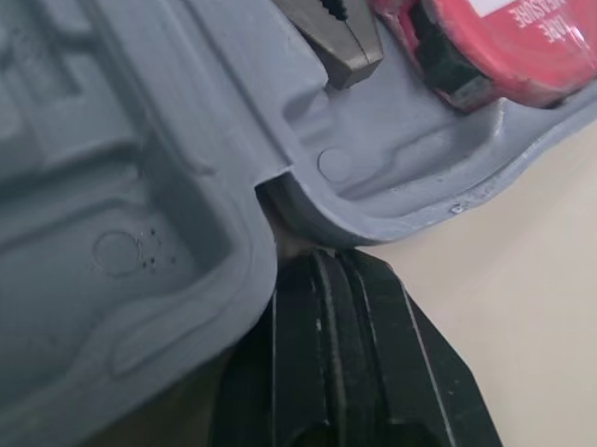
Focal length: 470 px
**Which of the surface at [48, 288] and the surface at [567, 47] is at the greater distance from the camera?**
The surface at [567, 47].

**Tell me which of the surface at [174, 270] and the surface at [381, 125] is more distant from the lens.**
The surface at [381, 125].

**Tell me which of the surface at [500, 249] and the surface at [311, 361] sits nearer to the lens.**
The surface at [311, 361].

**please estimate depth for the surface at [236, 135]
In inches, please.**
2.9 in.

